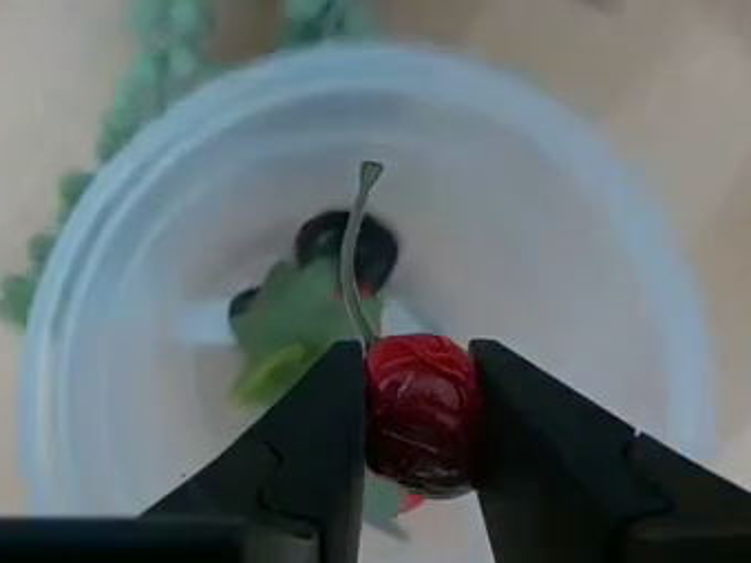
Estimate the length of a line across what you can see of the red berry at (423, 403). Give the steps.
True span ≈ 2.1 cm
Edges: (422, 334), (426, 495)
Apparent span = √((426 − 422)² + (495 − 334)²) = 161 px
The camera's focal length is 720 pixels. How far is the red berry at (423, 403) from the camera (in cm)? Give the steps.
Distance = focal length × true span / apparent span = 720 × 2.1 / 161 = 9.4 cm
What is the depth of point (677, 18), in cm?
22.7
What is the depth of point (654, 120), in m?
0.222
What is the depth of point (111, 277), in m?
0.123
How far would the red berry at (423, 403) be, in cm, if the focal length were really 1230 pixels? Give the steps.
Distance = focal length × true span / apparent span = 1230 × 2.1 / 161 = 16.0 cm
